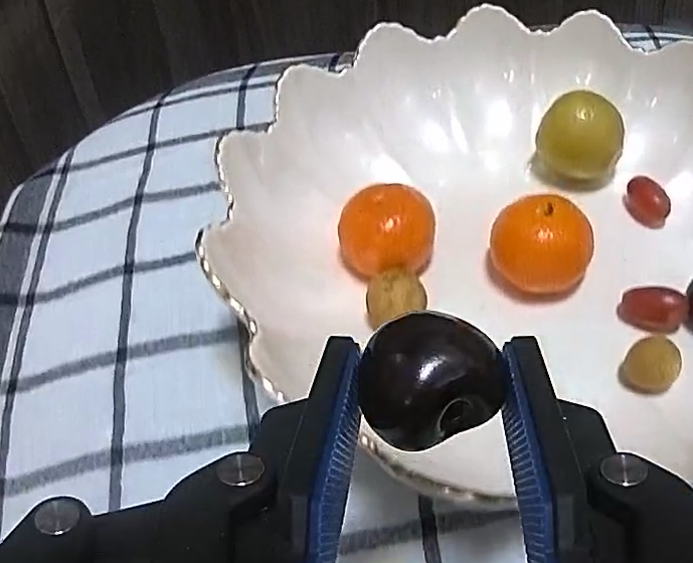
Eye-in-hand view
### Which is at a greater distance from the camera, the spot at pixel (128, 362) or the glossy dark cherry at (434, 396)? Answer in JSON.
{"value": "spot at pixel (128, 362)"}

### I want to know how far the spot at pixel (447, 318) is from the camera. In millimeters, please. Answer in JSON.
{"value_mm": 119}

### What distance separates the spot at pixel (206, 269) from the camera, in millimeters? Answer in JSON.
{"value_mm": 217}

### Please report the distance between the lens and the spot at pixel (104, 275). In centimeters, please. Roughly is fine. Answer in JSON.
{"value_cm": 31}

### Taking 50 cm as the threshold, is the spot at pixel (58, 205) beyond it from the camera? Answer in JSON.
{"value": false}

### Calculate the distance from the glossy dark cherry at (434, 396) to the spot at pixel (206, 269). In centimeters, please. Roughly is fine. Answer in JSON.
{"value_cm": 13}

